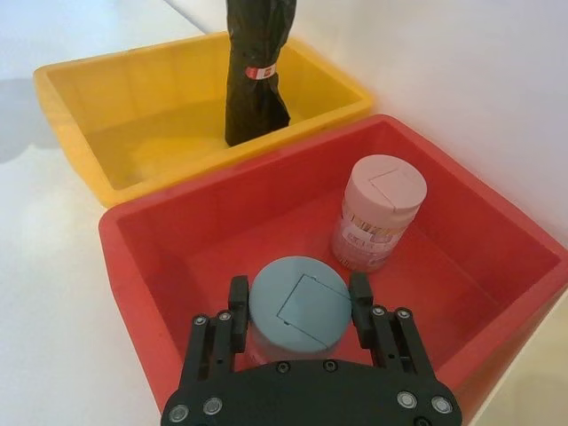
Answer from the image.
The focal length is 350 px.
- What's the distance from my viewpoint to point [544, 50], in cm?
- 21.1 cm from the camera.
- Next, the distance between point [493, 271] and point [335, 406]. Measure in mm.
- Just about 213 mm.
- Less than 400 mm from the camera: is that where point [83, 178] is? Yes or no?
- yes
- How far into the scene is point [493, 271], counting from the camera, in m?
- Its depth is about 0.257 m.
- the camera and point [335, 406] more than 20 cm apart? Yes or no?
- no
